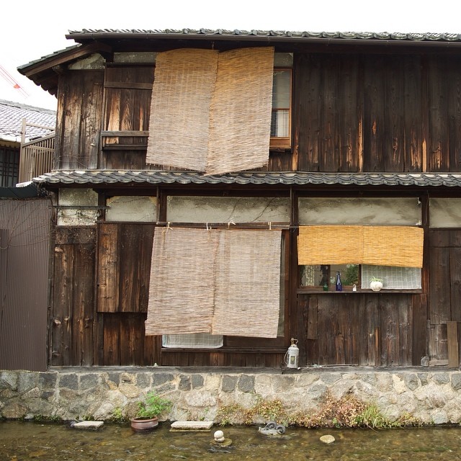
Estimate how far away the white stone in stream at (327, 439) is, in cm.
802.3
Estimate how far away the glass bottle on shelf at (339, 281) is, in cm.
925.0
